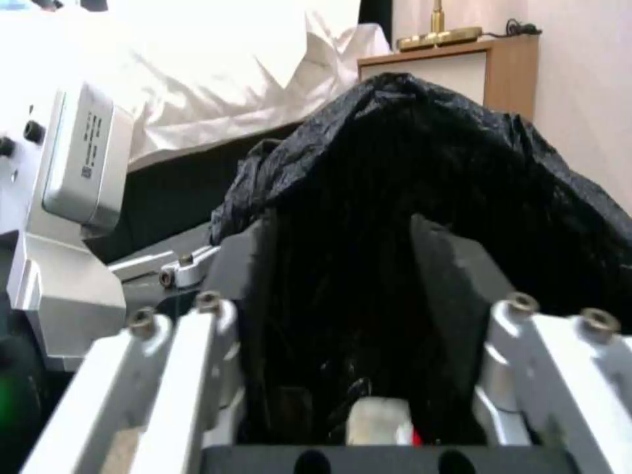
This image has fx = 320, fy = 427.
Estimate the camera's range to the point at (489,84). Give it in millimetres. 735mm.
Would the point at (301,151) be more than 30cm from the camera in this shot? No.
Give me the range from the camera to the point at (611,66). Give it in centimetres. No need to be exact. 82cm.
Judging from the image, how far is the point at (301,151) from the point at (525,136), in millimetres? 130mm.
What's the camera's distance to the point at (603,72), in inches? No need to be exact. 33in.
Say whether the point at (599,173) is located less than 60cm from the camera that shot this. No.
